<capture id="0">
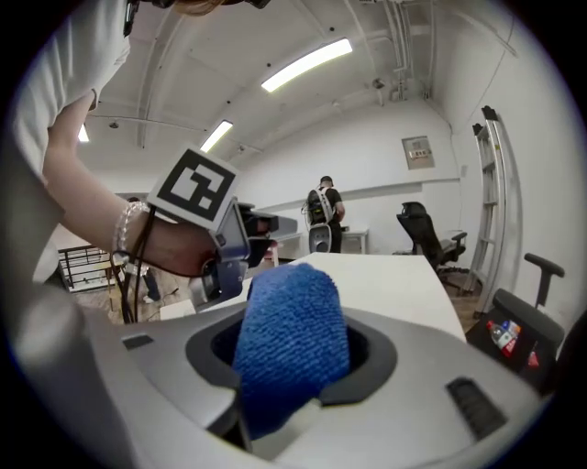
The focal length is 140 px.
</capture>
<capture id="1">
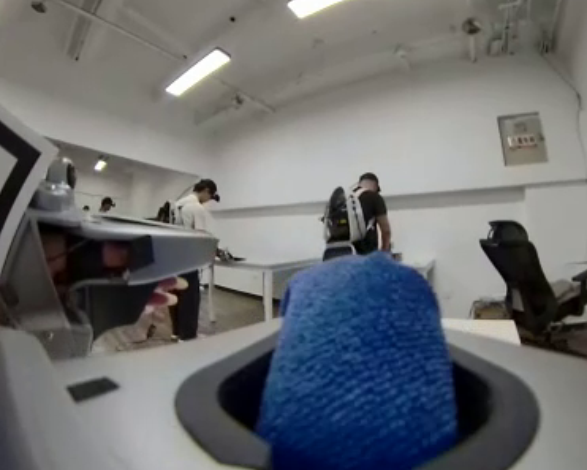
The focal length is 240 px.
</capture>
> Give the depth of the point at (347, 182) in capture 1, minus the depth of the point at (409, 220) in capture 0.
163cm
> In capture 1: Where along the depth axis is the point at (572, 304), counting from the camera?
86cm
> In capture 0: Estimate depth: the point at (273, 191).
352cm
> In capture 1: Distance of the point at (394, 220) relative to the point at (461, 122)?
137cm
